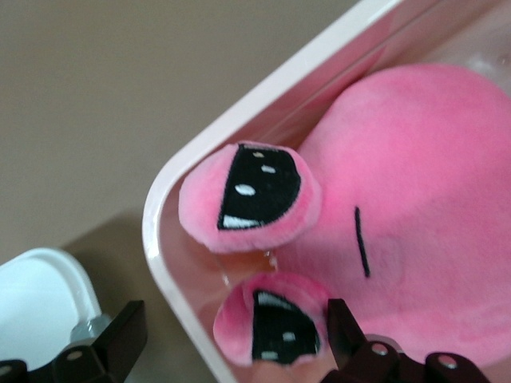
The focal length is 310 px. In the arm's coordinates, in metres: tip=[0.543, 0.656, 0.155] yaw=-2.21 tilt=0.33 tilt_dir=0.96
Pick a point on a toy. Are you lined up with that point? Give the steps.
Toy: at (384, 217)
Where the gripper would land: (236, 305)
Offset right in the image ≈ 0.075 m
Offset up in the image ≈ 0.042 m
Image right, in the arm's axes = (cos(yaw), sin(yaw)) = (cos(-2.21), sin(-2.21)) = (-0.597, -0.803)
Image up, in the arm's axes = (-sin(yaw), cos(yaw)) = (0.803, -0.597)
Move = offset right · image right + offset up · image up = 0.075 · (-0.597, -0.803) + 0.042 · (0.803, -0.597) = (-0.011, -0.085) m
New position = tip + move = (0.543, 0.656) + (-0.011, -0.085) = (0.532, 0.571) m
Distance to move = √((-0.011)² + (-0.085)²) = 0.086 m
Lined up (within 0.02 m)? 0.086 ≥ 0.02, so no
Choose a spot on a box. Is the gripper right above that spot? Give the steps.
Box: at (380, 35)
Where the gripper would land: (236, 305)
Offset right in the image ≈ 0.069 m
Offset up in the image ≈ 0.139 m
Image right, in the arm's axes = (cos(yaw), sin(yaw)) = (cos(-2.21), sin(-2.21)) = (-0.597, -0.803)
Image up, in the arm's axes = (-sin(yaw), cos(yaw)) = (0.803, -0.597)
Move = offset right · image right + offset up · image up = 0.069 · (-0.597, -0.803) + 0.139 · (0.803, -0.597) = (0.070, -0.138) m
New position = tip + move = (0.543, 0.656) + (0.070, -0.138) = (0.613, 0.518) m
Distance to move = √(0.070² + (-0.138)²) = 0.155 m
Lined up (within 0.02 m)? 0.155 ≥ 0.02, so no
